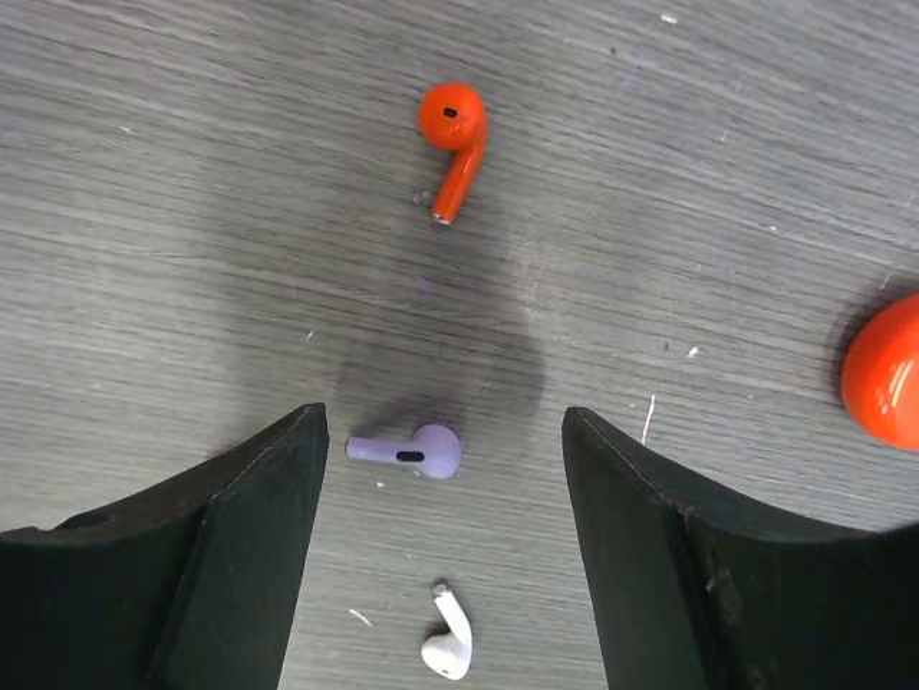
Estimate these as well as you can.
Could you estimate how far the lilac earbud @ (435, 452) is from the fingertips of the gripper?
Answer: Roughly 1.3 centimetres.
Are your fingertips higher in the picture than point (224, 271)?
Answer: No.
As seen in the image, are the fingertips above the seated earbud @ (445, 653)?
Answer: Yes.
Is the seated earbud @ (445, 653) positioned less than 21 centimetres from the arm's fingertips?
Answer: Yes
